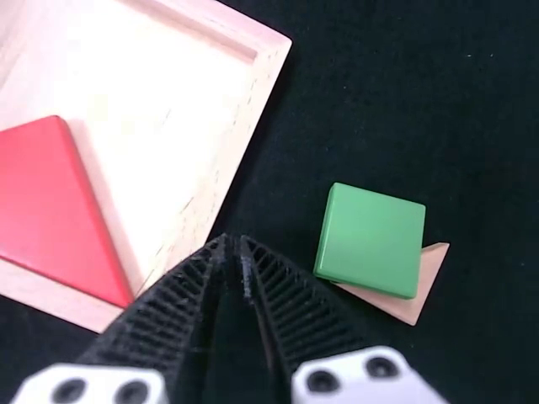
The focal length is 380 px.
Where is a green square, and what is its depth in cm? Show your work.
Pixel: (370, 239)
Opposite edges: (321, 228), (420, 252)
Size in the image = √((420 - 321)² + (252 - 228)²) = 102 px
Real size ≈ 3.6 cm
Depth = focal length × real size / size in the image = 380 × 3.6 / 102 = 13.4 cm
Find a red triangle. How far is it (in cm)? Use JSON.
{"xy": [50, 202], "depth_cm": 12.9}
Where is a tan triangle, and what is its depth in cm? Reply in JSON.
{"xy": [418, 295], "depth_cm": 14.3}
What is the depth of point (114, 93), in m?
0.138
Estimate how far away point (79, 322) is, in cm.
12.8
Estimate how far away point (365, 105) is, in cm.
15.3
